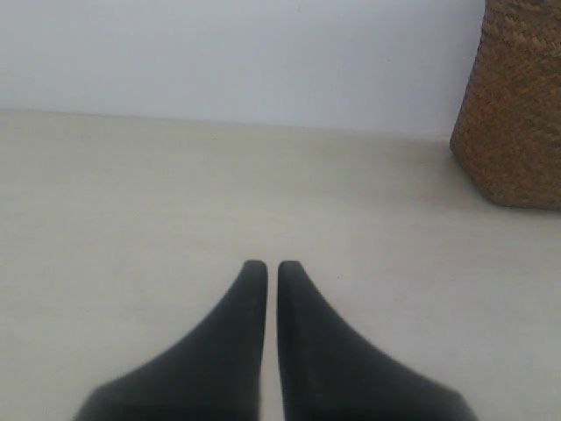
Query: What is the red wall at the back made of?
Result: The wall isn't red, it's whitish.
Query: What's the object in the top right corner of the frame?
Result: It looks like a woven basket, partly cut off by the frame edge.
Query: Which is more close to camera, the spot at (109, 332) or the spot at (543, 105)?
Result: spot at (109, 332)
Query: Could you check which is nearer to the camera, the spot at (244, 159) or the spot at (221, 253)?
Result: spot at (221, 253)
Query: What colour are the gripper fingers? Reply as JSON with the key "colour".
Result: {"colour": "black"}
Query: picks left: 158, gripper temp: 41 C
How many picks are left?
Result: There are 158 picks left.
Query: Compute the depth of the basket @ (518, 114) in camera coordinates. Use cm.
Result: 45.0
